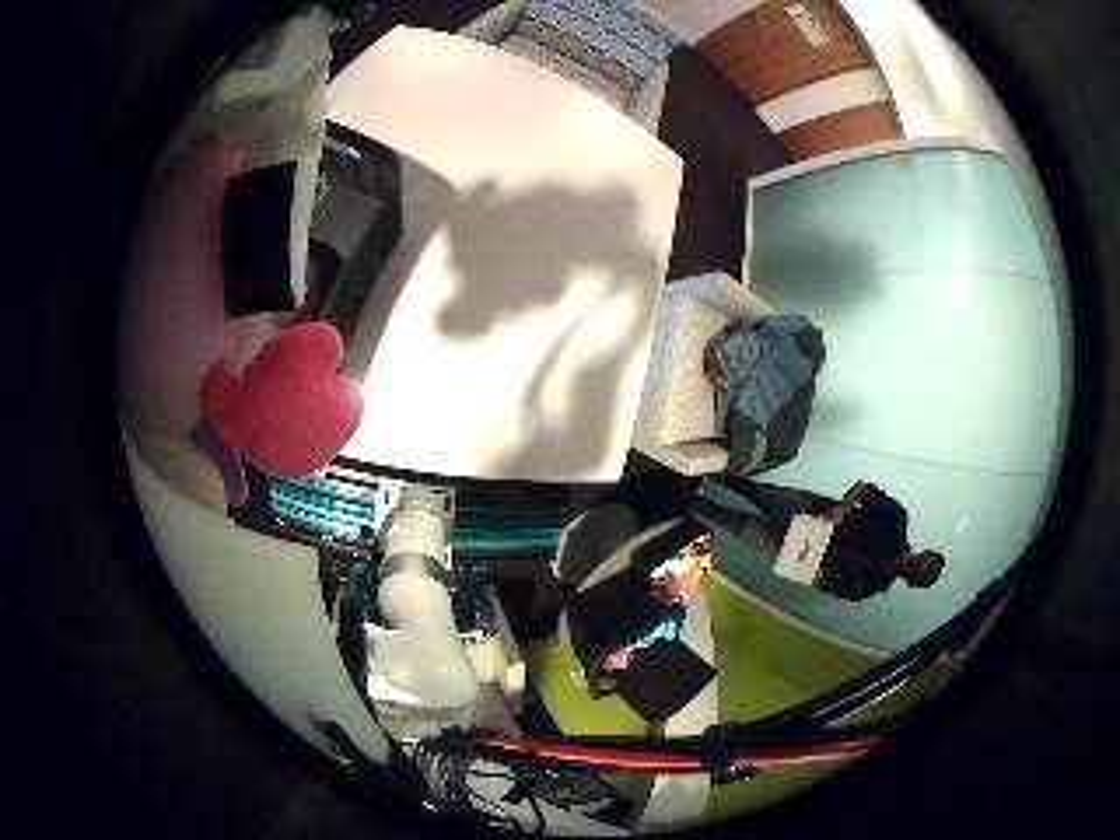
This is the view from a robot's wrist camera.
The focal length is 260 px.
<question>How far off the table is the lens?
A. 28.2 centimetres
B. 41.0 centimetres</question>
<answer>B</answer>
